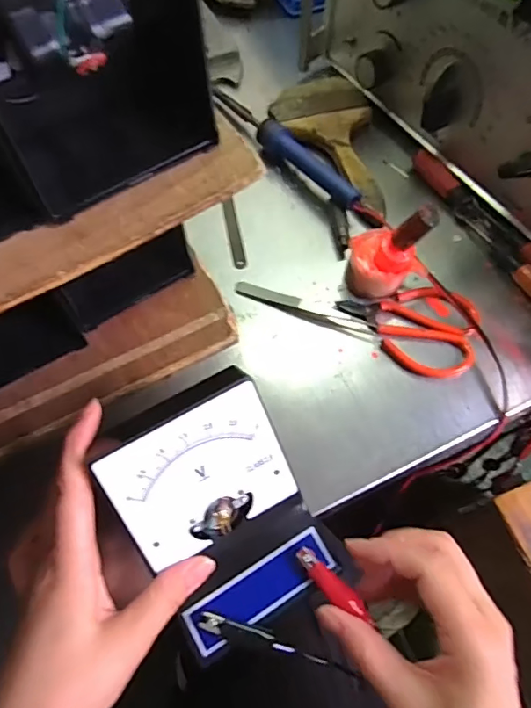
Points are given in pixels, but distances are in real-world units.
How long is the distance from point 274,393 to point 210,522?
112 millimetres

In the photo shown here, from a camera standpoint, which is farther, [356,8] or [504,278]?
[356,8]

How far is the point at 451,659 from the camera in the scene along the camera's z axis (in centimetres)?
24.4

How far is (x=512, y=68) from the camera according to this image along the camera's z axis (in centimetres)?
36.6

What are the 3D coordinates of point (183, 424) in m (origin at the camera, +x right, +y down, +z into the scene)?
(-0.043, 0.037, 0.260)

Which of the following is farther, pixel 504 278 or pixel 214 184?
pixel 504 278

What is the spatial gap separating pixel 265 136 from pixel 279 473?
1.078 feet

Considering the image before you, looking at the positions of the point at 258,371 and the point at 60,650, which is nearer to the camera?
the point at 60,650

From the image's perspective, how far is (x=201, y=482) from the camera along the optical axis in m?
0.27

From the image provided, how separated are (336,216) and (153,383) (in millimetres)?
216

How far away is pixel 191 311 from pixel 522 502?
33.4cm

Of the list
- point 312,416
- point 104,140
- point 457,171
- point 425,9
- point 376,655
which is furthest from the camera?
point 457,171

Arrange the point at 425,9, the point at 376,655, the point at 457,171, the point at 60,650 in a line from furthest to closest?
1. the point at 457,171
2. the point at 425,9
3. the point at 376,655
4. the point at 60,650

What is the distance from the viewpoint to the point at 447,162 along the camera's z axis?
1.517 feet

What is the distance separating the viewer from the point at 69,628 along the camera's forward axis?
0.23 m

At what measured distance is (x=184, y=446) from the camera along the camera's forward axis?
0.26 metres

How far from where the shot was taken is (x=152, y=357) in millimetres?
366

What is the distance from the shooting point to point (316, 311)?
394mm

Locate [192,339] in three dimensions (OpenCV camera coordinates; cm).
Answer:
(-5.5, -1.1, 37.4)

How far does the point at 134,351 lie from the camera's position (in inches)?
14.57

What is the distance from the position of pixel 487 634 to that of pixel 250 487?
0.14m

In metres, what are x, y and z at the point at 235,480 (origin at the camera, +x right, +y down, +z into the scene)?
(-0.017, 0.071, 0.279)

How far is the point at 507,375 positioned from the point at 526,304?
0.231 ft
